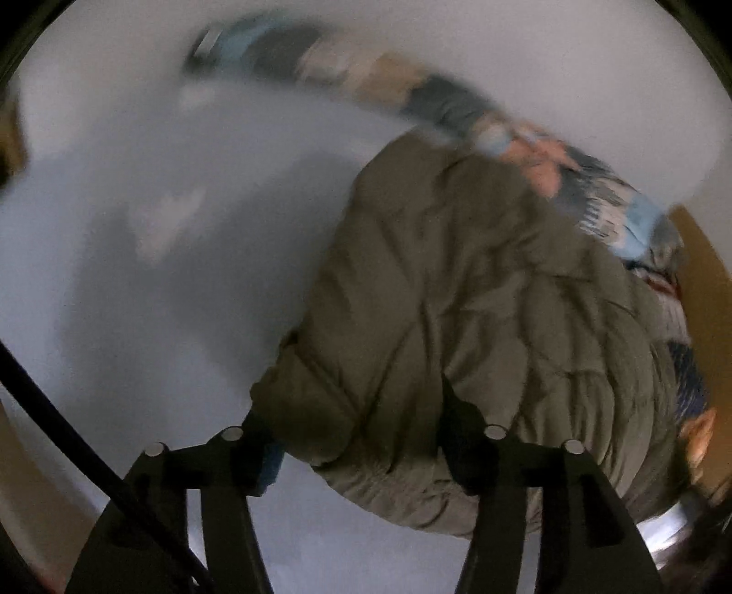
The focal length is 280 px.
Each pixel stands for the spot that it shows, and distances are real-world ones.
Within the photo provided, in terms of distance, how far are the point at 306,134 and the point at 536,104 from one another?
0.979 meters

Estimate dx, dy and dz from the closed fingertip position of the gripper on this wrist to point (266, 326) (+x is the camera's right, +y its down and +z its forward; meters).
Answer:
(-0.079, -0.017, 0.093)

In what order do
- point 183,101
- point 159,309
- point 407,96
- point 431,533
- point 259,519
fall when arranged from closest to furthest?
point 259,519 → point 431,533 → point 159,309 → point 183,101 → point 407,96

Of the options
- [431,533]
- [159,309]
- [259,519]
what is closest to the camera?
[259,519]

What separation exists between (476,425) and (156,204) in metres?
0.359

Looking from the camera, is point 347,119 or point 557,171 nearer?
point 347,119

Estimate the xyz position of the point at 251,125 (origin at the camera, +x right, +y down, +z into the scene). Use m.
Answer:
(-0.190, -0.304, 0.383)

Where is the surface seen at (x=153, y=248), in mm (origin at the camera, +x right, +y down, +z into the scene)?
(-209, -56, 223)

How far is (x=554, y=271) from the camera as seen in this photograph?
185 millimetres

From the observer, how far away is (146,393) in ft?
0.530

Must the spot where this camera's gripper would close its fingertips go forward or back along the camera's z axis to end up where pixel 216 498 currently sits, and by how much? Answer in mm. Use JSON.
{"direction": "back", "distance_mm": 81}

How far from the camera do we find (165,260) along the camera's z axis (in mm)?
221

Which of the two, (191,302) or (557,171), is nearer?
(191,302)

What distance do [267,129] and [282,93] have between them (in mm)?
217

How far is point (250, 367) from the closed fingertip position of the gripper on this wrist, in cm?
11.3

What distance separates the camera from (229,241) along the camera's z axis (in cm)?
25.4

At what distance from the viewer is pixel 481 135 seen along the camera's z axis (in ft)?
1.789

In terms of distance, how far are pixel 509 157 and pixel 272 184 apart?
55.9cm

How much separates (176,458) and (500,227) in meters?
0.229

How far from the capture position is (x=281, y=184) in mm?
320

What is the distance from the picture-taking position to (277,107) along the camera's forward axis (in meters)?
0.446

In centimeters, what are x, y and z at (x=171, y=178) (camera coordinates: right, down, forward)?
(-24.5, -16.1, 27.4)

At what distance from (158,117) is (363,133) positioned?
1.344 ft

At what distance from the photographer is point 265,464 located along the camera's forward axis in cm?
7.2

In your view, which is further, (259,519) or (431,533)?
(431,533)

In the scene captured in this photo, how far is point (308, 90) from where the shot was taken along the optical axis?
1.764ft

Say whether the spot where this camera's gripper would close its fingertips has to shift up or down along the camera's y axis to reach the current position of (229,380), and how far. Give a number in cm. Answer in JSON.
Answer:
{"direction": "down", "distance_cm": 2.2}
